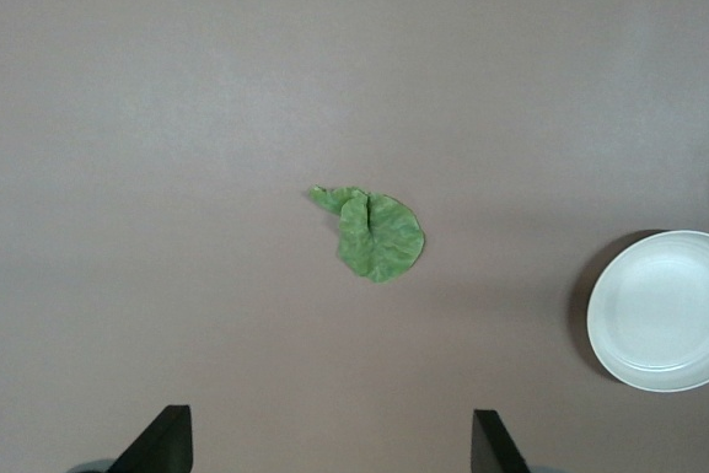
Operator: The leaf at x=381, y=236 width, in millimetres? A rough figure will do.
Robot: 88 mm wide.
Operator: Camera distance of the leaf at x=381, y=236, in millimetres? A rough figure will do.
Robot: Somewhere near 570 mm.
